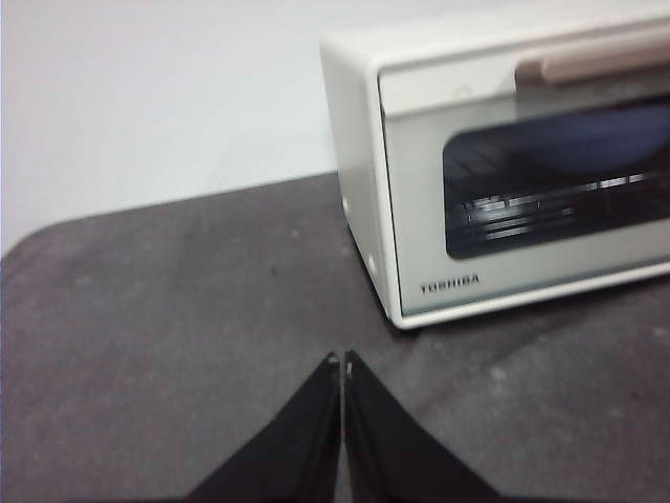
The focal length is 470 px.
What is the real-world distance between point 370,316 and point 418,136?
0.567ft

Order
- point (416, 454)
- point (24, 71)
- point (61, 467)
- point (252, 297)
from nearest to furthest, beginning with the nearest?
point (416, 454), point (61, 467), point (252, 297), point (24, 71)

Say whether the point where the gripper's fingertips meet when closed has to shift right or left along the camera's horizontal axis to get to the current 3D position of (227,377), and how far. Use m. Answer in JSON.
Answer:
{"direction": "left", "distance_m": 0.085}

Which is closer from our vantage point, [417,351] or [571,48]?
[571,48]

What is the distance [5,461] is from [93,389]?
7.0cm

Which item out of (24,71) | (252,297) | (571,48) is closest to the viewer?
(571,48)

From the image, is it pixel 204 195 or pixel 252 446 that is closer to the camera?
pixel 252 446

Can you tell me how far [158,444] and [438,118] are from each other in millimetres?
265

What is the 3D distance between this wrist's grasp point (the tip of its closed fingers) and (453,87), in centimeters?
18.2

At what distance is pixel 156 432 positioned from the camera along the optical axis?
31.6cm

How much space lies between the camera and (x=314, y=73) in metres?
0.65

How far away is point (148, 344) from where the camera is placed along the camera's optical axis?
1.320 ft

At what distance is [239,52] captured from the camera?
2.051ft

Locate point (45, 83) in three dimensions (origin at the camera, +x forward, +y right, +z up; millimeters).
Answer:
(607, -378, 215)

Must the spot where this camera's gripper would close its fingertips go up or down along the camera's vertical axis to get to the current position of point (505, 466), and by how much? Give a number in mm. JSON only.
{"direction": "down", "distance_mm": 90}

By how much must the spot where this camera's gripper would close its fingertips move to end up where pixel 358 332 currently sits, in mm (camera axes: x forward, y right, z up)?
(244, 13, -37)

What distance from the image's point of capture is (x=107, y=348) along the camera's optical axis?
0.41m

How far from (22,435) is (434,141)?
13.33 inches

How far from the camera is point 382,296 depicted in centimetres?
34.5

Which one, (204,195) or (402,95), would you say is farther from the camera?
(204,195)

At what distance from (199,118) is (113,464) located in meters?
0.48

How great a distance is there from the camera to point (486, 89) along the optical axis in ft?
0.86

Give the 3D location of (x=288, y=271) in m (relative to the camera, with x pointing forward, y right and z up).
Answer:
(0.478, -0.055, -0.020)

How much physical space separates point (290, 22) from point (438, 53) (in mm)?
432

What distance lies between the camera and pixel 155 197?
69.8 centimetres

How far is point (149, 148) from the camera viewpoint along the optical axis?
664 mm

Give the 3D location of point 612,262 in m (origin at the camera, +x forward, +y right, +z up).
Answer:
(0.339, 0.192, -0.007)
